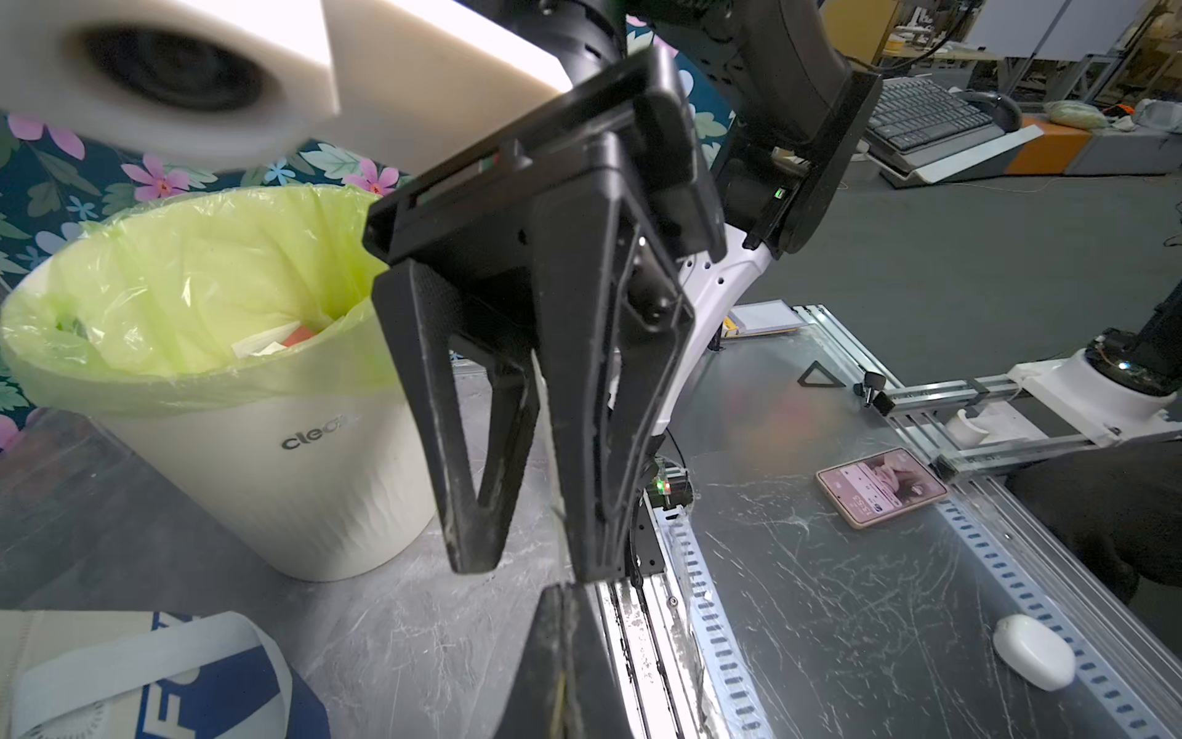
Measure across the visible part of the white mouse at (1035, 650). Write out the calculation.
True span ~ 5.7 cm
Endpoints: (1018, 674), (1051, 630)
Span in the image = sqrt((1051 - 1018)**2 + (674 - 630)**2) = 55 px
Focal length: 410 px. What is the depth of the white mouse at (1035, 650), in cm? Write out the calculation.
Distance = focal length * true span / span in the image = 410 * 5.7 / 55 = 42.5 cm
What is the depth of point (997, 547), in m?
0.519
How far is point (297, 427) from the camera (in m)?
0.285
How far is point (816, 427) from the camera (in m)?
0.645
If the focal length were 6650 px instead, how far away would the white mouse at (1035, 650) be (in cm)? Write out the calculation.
Distance = focal length * true span / span in the image = 6650 * 5.7 / 55 = 689.2 cm
